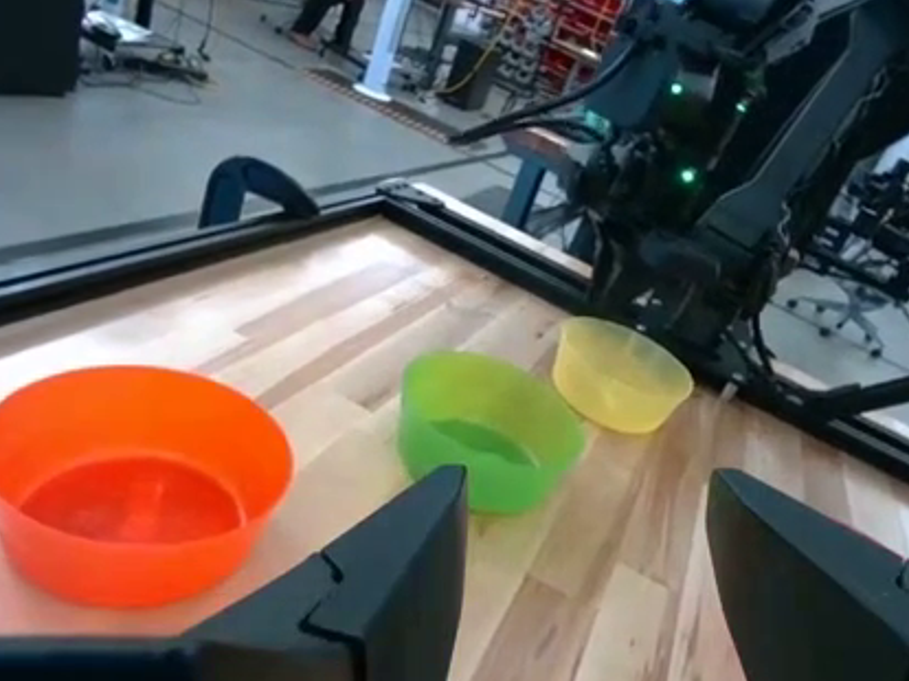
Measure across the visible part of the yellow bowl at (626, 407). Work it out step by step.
Physical size ≈ 10.5 cm
Edges: (558, 345), (673, 409)
Size in the image = √((673 − 558)² + (409 − 345)²) = 132 px
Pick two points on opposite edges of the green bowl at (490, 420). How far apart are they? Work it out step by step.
Physical size ≈ 10.9 cm
Edges: (403, 389), (563, 475)
Size in the image = √((563 − 403)² + (475 − 389)²) = 182 px
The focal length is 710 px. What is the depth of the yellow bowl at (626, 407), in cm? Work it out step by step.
Distance from the camera = focal length × physical size ÷ size in the image = 710 × 10.5 ÷ 132 = 56.5 cm
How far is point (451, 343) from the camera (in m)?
0.586
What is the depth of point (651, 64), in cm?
50.0
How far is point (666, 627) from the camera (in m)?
0.394
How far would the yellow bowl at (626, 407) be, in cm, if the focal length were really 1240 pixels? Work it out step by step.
Distance from the camera = focal length × physical size ÷ size in the image = 1240 × 10.5 ÷ 132 = 98.6 cm
